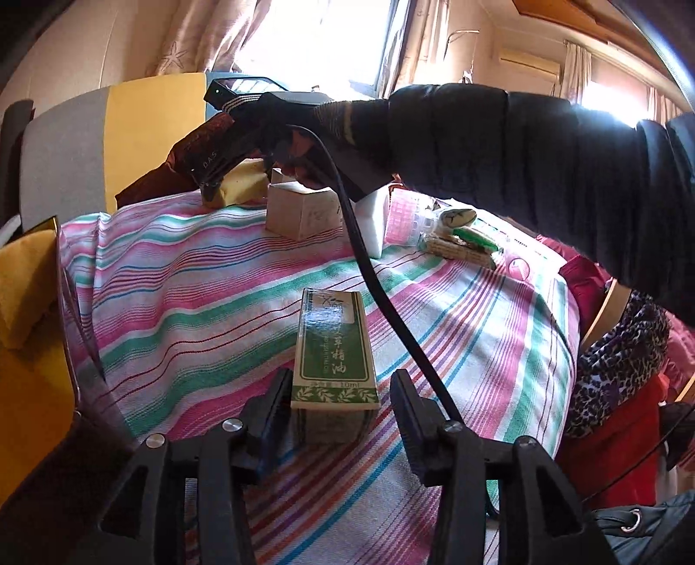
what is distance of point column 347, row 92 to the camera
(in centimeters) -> 124.2
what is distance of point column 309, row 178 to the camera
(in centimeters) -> 22.6
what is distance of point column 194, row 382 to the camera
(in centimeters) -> 10.6
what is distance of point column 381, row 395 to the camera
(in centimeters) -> 12.7
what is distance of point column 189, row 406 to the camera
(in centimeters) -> 9.5
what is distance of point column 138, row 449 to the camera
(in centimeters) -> 5.5
